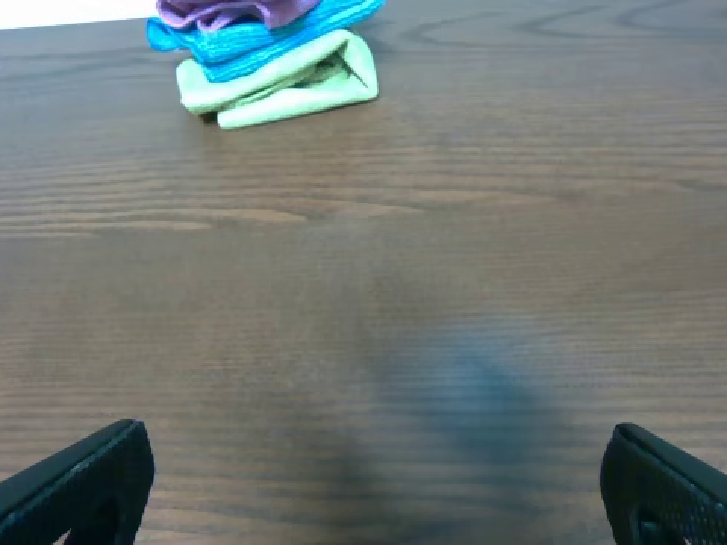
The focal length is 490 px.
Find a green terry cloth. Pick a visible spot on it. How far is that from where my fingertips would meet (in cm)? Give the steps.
Where the fingertips would meet: pixel (366, 447), depth ≈ 9.5 cm
Green terry cloth: pixel (315, 80), depth ≈ 39.1 cm
Forward = object depth - fingertip depth = 39.1 - 9.5 = 29.6 cm
Right of the fingertips ≈ -4.3 cm
Down from the fingertips ≈ -18.7 cm
Straight-line distance = √(forward² + right² + down²) = √(29.6² + (-4.3)² + (-18.7)²) = 35.3 cm
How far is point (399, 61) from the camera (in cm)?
44.5
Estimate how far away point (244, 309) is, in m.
0.273
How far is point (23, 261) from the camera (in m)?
0.310
